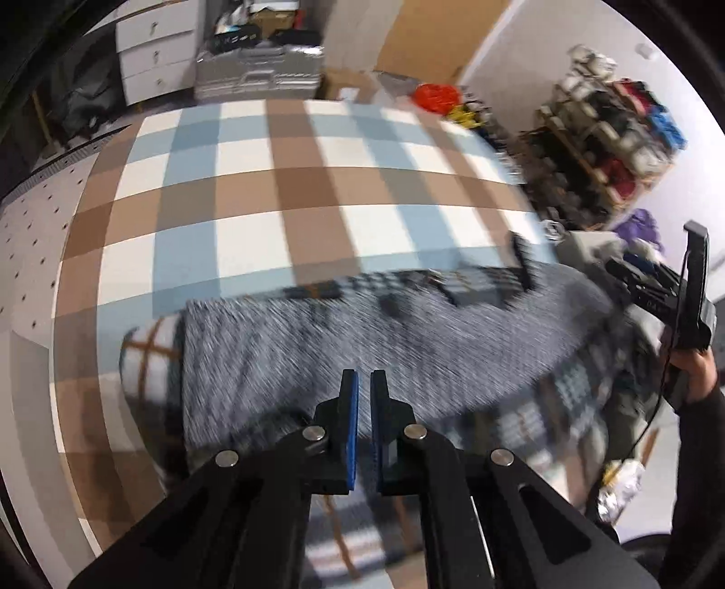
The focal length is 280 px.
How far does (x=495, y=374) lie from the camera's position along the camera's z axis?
0.18 meters

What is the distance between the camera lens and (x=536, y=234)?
35.4 cm

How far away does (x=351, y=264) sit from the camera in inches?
9.84

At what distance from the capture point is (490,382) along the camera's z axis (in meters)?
0.18

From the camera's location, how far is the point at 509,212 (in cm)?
35.5

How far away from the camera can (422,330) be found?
0.17 meters

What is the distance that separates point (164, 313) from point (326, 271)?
0.14m

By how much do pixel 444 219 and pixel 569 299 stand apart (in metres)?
0.17

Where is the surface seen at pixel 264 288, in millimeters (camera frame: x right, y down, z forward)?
(-80, -17, 220)

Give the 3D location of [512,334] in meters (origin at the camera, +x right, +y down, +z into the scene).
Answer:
(0.115, 0.019, 0.196)

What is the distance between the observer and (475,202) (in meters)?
0.34

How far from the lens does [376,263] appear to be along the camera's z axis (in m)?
0.26
